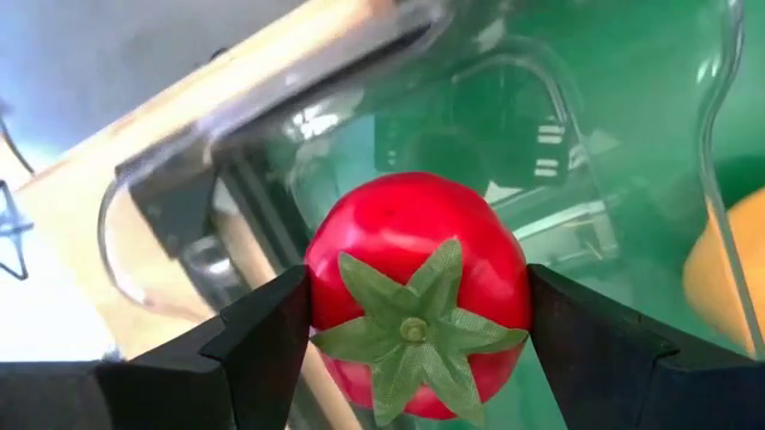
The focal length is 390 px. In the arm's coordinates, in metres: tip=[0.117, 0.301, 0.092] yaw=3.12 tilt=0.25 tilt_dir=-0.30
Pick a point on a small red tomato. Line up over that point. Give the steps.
Small red tomato: at (415, 287)
Spot straight below the gripper: (421, 286)
Gap right in the image ≈ 0.002 m
Gap up in the image ≈ 0.012 m
Image right, in the arm's axes = (cos(yaw), sin(yaw)) = (cos(3.12), sin(3.12)) = (-1.000, 0.022)
Image up, in the arm's axes = (-sin(yaw), cos(yaw)) = (-0.022, -1.000)
Move = gap right × image right + gap up × image up = 0.002 × (-1.000, 0.022) + 0.012 × (-0.022, -1.000) = (-0.002, -0.012) m
New position = tip + move = (0.117, 0.301) + (-0.002, -0.012) = (0.115, 0.289) m
Length of the move = √((-0.002)² + (-0.012)²) = 0.012 m
Lined up already (within 0.02 m)? 0.012 < 0.02, so yes
